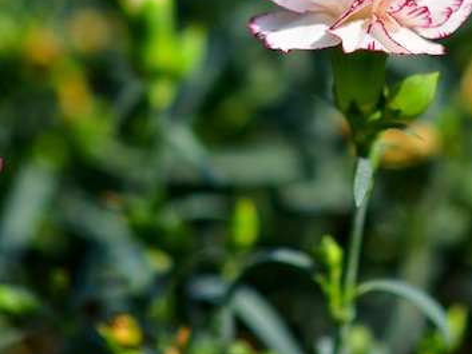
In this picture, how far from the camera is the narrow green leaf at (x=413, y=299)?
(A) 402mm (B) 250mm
A
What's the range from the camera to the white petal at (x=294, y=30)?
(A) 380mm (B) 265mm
A
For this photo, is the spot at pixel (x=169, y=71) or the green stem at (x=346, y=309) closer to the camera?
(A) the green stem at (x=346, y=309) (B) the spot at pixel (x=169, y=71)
A
